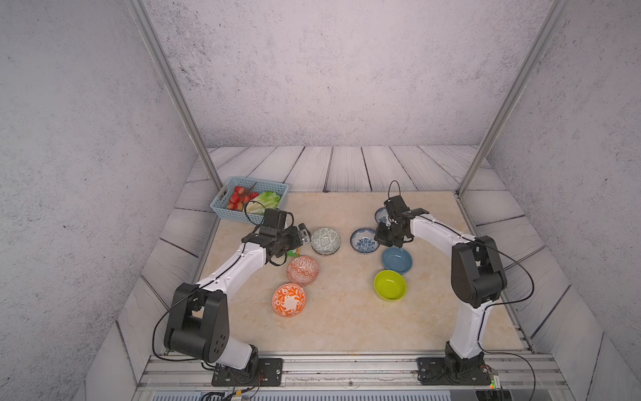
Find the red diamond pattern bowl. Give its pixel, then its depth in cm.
(302, 271), 95.5 cm
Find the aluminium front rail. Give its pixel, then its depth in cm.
(351, 373), 75.7 cm
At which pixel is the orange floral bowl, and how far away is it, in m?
(289, 300), 0.881 m
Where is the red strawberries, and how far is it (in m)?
(240, 196), 1.165 m
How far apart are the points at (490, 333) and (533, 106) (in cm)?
75.6
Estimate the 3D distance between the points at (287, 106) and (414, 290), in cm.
82.9
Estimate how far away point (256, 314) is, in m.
0.87
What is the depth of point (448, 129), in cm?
101.6
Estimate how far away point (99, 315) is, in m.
0.60
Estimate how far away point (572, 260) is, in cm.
70.4
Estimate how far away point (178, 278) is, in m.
0.92
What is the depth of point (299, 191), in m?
1.26
